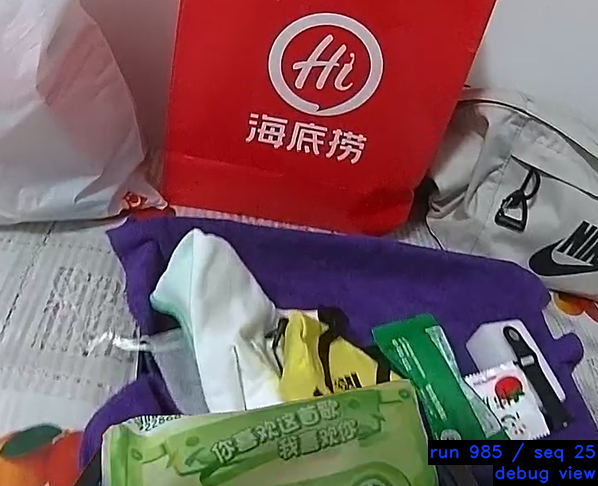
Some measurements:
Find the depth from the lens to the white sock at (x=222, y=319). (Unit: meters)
About 0.272 m
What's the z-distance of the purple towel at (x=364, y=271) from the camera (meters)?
About 0.400 m
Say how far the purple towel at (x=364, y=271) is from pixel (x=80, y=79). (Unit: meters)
About 0.265 m
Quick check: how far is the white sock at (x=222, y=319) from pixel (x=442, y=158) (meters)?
About 0.288 m
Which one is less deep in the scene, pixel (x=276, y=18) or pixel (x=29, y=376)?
Pixel (x=29, y=376)
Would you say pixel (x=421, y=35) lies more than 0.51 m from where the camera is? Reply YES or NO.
NO
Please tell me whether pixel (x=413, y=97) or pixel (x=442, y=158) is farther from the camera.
Pixel (x=442, y=158)
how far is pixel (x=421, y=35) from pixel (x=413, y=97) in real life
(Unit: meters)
About 0.052 m
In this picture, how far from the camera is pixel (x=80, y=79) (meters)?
About 0.301 m
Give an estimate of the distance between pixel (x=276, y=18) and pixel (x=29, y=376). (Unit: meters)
About 0.295 m
